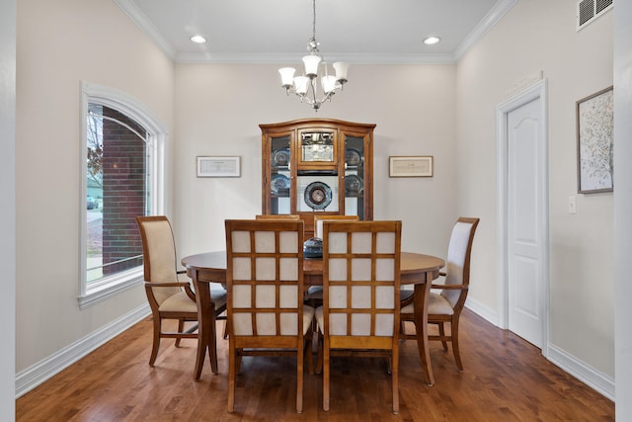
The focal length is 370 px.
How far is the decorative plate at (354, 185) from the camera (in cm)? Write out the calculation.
Endpoints: (354, 174), (354, 196)
Physical size ≈ 24.1 cm
Size in the image = 196 − 174 = 22 px
Distance from the camera = focal length × physical size / size in the image = 370 × 24.1 / 22 = 405.3 cm
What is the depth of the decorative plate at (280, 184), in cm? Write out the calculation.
Endpoints: (280, 174), (280, 195)
Physical size ≈ 23.0 cm
Size in the image = 195 − 174 = 21 px
Distance from the camera = focal length × physical size / size in the image = 370 × 23.0 / 21 = 405.2 cm
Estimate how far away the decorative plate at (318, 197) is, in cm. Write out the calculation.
Endpoints: (318, 181), (318, 210)
Physical size ≈ 31.2 cm
Size in the image = 210 − 181 = 29 px
Distance from the camera = focal length × physical size / size in the image = 370 × 31.2 / 29 = 398.1 cm
